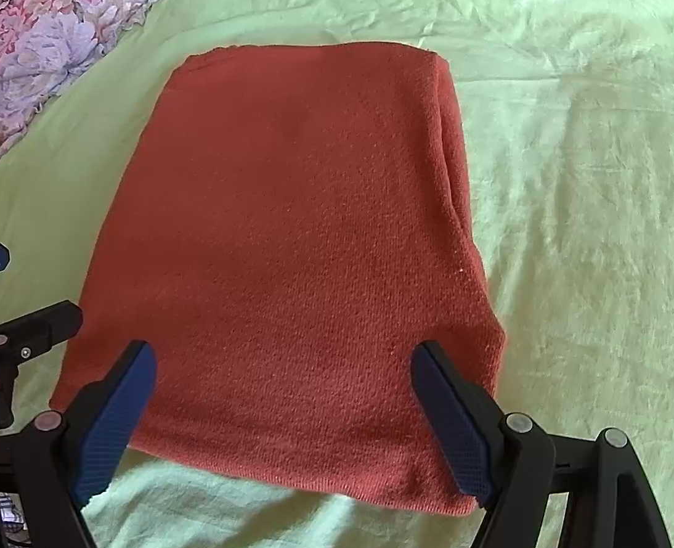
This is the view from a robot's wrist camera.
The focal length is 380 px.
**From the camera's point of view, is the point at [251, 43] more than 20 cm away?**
yes

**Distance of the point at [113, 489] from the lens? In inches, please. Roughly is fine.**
roughly 7 in

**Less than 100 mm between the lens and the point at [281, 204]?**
no

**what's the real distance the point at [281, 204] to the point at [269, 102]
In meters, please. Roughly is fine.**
roughly 0.09 m

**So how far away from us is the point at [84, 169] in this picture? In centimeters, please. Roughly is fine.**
roughly 31 cm

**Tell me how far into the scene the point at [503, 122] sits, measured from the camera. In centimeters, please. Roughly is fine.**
roughly 25 cm

